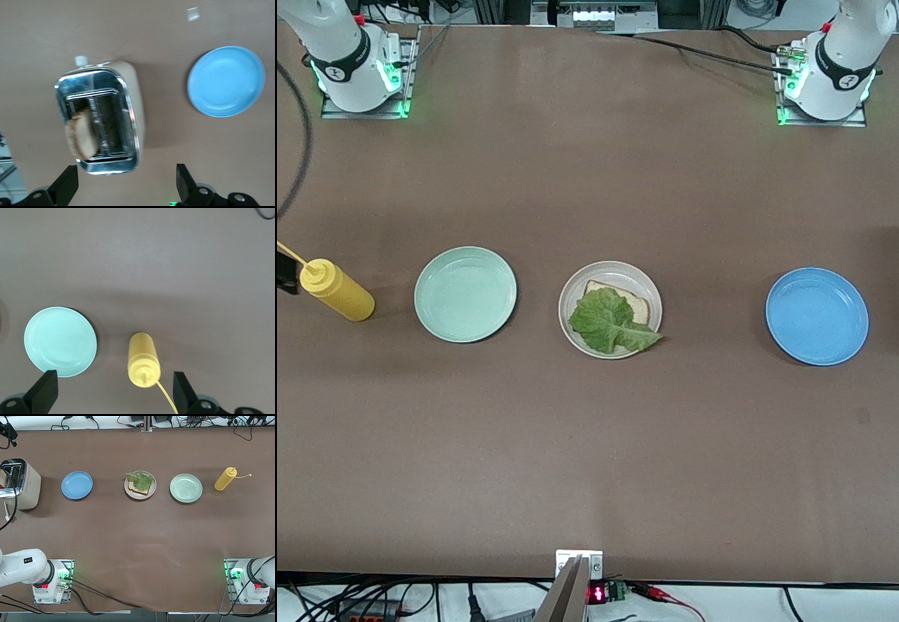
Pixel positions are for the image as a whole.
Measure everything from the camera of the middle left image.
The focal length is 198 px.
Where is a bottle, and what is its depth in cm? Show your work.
Location: (143, 360)
Endpoints: (133, 383), (160, 373)
Apparent size = sqrt((160 - 133)**2 + (383 - 373)**2) = 29 px
True size ~ 5.6 cm
Distance = focal length * true size / apparent size = 198 * 5.6 / 29 = 38.2 cm
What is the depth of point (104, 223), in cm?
49.5
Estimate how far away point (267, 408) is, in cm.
55.3
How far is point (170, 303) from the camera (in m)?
0.519
